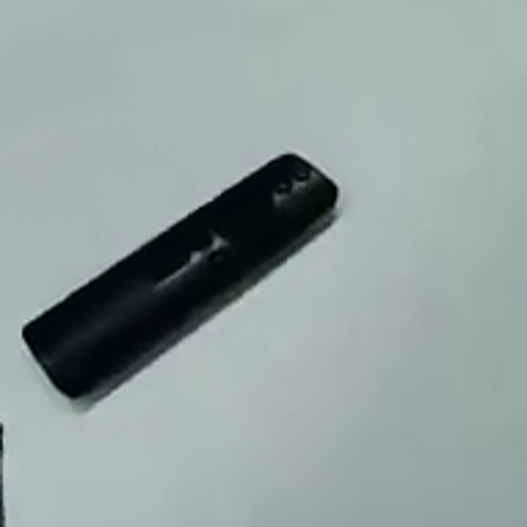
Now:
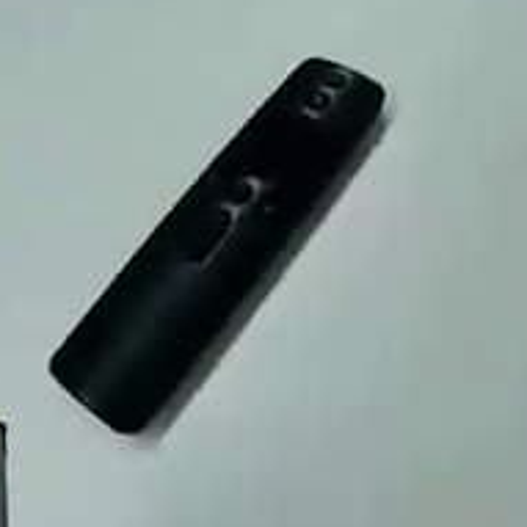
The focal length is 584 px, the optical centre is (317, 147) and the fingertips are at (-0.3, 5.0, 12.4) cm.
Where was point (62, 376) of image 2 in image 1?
[31, 341]
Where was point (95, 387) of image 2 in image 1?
[55, 355]
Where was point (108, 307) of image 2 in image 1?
[81, 299]
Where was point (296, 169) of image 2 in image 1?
[250, 236]
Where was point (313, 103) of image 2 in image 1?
[278, 188]
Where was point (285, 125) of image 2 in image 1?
[251, 200]
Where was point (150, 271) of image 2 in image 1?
[120, 281]
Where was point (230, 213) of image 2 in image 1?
[191, 255]
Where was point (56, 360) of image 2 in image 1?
[29, 327]
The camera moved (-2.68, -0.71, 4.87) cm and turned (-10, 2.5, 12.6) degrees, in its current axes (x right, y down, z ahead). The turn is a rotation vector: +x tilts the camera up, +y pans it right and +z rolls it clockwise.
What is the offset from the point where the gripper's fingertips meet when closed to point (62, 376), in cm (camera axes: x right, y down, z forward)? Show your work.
In image 1: (31, 341)
Lens distortion: too large to triangulate
Depth by eye ≈ 15.6 cm
Right of the camera ≈ -7.8 cm
Down from the camera ≈ 7.0 cm
Offset = (right, down, depth) - fingertips = (-7.8, 7.0, 15.6) - (-0.3, 5.0, 12.4) = (-7.5, 2.0, 3.2) cm
Between the fingers? no
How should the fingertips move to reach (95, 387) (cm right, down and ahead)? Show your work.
In image 1: (55, 355)
Lens distortion: too large to triangulate
Depth by eye ≈ 15.5 cm
Right of the camera ≈ -6.6 cm
Down from the camera ≈ 7.2 cm
Offset = (right, down, depth) - fingertips = (-6.6, 7.2, 15.5) - (-0.3, 5.0, 12.4) = (-6.3, 2.2, 3.1) cm
Between the fingers? no
